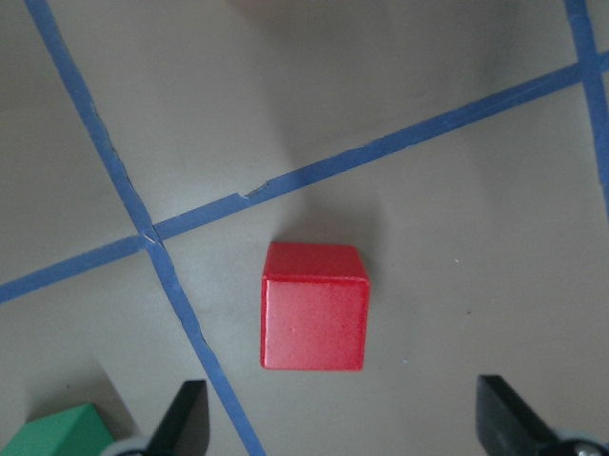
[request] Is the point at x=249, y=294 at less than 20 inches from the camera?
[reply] Yes
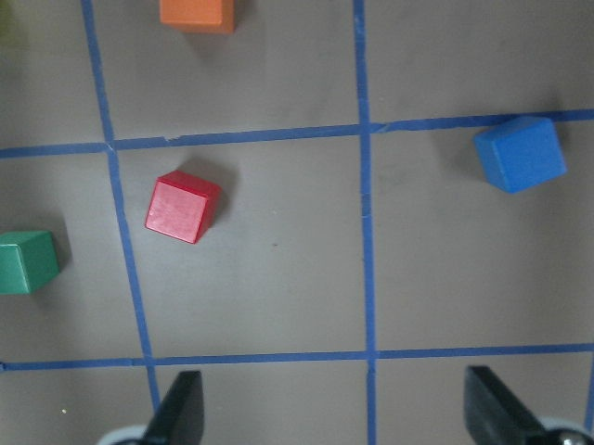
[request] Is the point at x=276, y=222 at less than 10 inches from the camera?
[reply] No
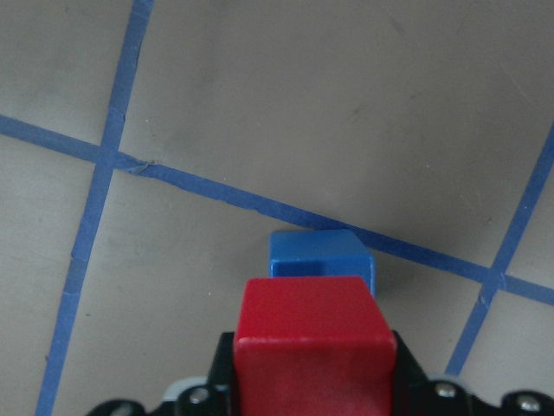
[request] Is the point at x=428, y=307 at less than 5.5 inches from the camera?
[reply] No
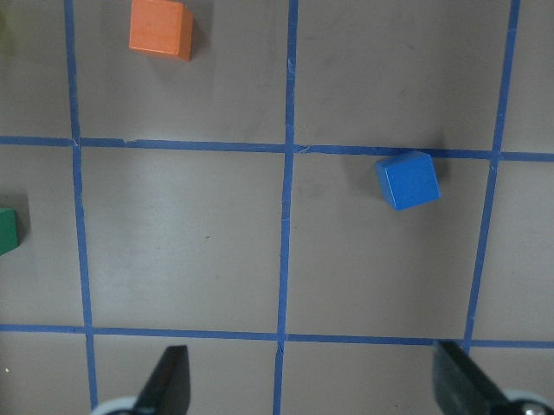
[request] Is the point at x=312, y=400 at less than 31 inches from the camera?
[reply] Yes
